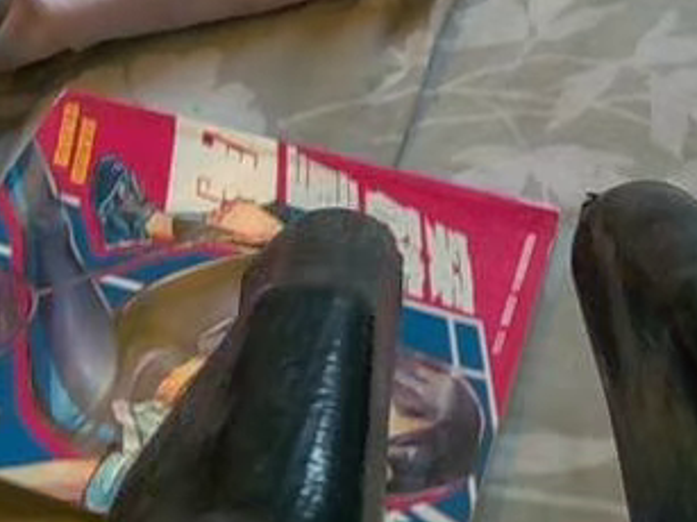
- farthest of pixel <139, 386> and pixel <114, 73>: pixel <114, 73>
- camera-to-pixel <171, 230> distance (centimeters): 34.8
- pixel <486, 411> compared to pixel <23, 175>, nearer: pixel <486, 411>
